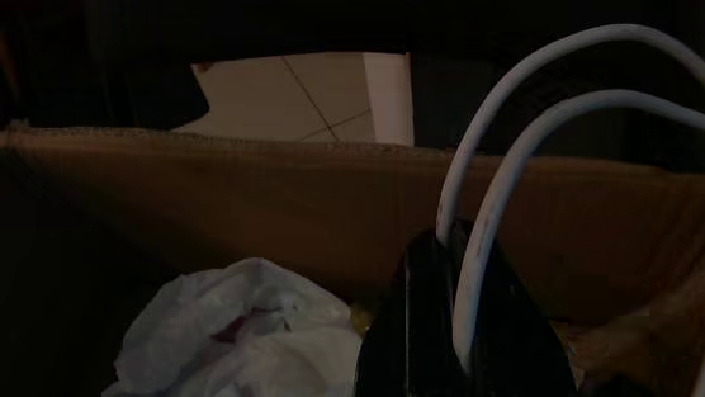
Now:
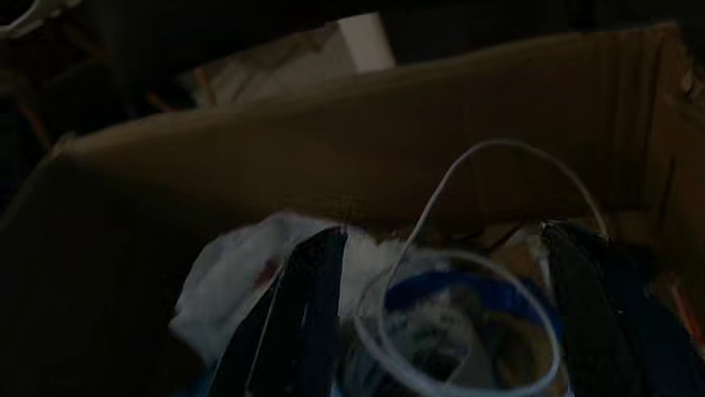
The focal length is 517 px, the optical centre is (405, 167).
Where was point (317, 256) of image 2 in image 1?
on the gripper
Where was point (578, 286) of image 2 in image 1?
on the gripper
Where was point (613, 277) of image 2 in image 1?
on the gripper
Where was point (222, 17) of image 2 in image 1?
[239, 5]
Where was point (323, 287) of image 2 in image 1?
on the gripper
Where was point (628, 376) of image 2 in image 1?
on the gripper
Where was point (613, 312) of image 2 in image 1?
on the gripper
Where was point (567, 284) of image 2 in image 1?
on the gripper
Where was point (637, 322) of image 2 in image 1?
on the gripper
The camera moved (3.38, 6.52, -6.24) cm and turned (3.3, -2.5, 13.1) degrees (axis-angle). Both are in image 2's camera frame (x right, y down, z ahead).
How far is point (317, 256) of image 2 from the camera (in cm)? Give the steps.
In image 1: it moves with the camera, so can't triangulate
Depth ≈ 9.3 cm
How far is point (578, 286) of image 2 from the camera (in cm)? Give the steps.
In image 1: it moves with the camera, so can't triangulate
Depth ≈ 9.1 cm
